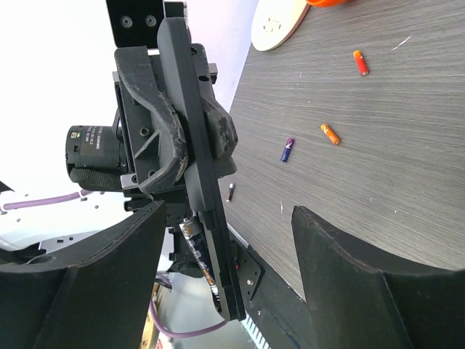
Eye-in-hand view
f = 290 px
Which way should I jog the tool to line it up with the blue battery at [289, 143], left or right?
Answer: Right, I think.
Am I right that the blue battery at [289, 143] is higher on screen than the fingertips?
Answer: Yes.
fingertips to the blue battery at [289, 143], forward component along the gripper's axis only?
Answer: Still 280 mm.
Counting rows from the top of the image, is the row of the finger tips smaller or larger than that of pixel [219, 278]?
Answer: The row number is smaller for the finger tips.
